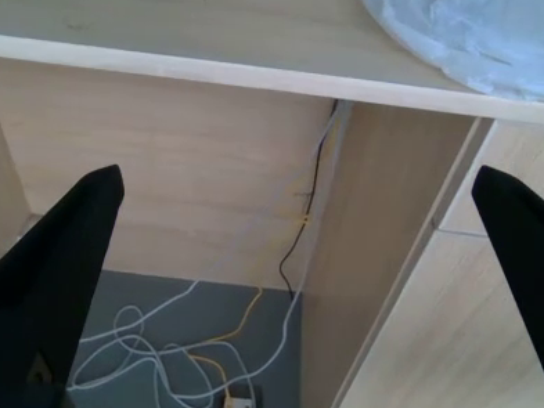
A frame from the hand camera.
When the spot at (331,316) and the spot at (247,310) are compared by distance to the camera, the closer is the spot at (331,316).
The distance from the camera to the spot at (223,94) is ninety-six centimetres.
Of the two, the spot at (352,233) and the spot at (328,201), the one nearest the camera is the spot at (352,233).
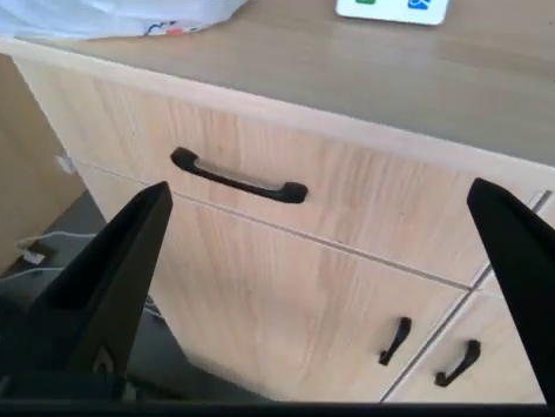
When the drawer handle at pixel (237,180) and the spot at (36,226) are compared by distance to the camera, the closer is the drawer handle at pixel (237,180).
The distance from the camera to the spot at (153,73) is thirty-one centimetres.
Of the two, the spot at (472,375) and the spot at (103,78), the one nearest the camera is the spot at (103,78).
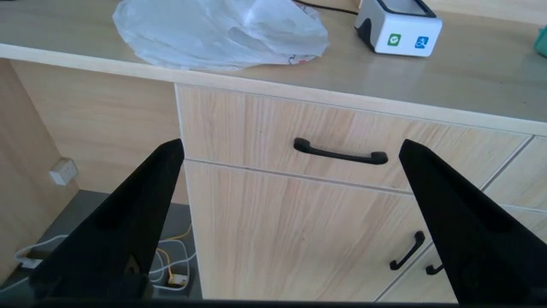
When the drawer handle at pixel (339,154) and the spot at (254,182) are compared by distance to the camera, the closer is the drawer handle at pixel (339,154).
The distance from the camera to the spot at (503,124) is thirty-six centimetres.
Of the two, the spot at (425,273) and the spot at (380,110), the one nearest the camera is the spot at (380,110).
